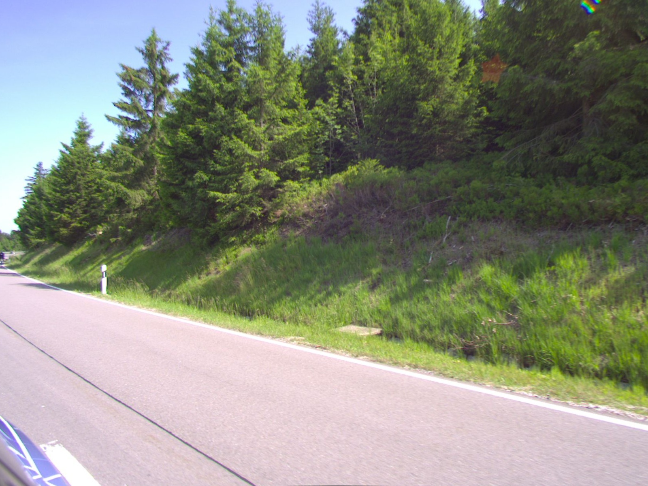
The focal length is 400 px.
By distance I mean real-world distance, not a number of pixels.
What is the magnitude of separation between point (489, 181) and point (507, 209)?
4.88ft

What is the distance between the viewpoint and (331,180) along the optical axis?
15213 millimetres

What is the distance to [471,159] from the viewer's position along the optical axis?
48.2ft

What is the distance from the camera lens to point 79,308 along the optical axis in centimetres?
1135

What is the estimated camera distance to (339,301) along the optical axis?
31.1 ft

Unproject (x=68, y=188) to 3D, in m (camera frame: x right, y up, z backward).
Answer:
(-22.13, 4.58, -35.92)

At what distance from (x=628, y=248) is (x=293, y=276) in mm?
7767

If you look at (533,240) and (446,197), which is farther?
(446,197)

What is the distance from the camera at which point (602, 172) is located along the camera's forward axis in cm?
1002

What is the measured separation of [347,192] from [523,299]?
6.67 metres

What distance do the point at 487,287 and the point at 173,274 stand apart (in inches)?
484

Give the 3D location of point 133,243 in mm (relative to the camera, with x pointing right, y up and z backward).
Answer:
(-11326, -25, -24477)

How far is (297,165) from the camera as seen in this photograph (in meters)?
15.5

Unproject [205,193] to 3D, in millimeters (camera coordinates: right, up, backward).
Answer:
(-4458, 1818, -15392)

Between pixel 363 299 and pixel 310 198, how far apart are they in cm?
617

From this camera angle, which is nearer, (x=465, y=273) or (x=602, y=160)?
(x=465, y=273)

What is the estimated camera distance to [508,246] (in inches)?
333

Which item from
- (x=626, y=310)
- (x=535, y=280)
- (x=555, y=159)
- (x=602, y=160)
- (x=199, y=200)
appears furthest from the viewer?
(x=199, y=200)

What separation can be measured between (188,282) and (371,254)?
735cm

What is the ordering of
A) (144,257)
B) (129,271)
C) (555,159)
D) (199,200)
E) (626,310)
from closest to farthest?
(626,310) → (555,159) → (199,200) → (129,271) → (144,257)

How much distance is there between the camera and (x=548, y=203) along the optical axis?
8483 millimetres

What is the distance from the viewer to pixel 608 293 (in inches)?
249

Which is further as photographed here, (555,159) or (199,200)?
(199,200)
